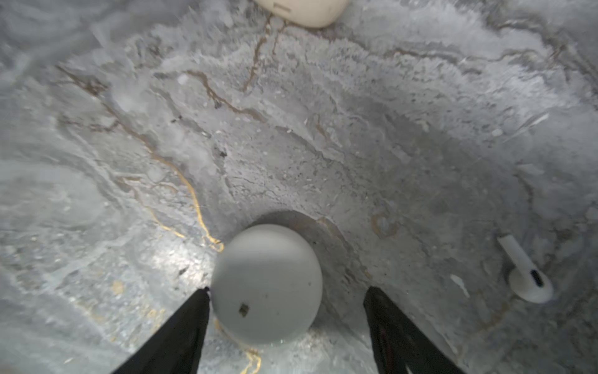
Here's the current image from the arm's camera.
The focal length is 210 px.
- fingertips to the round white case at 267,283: 0.6 inches.
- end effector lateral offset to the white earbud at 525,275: Right by 4.5 inches.
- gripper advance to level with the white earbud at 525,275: 0.3 inches.
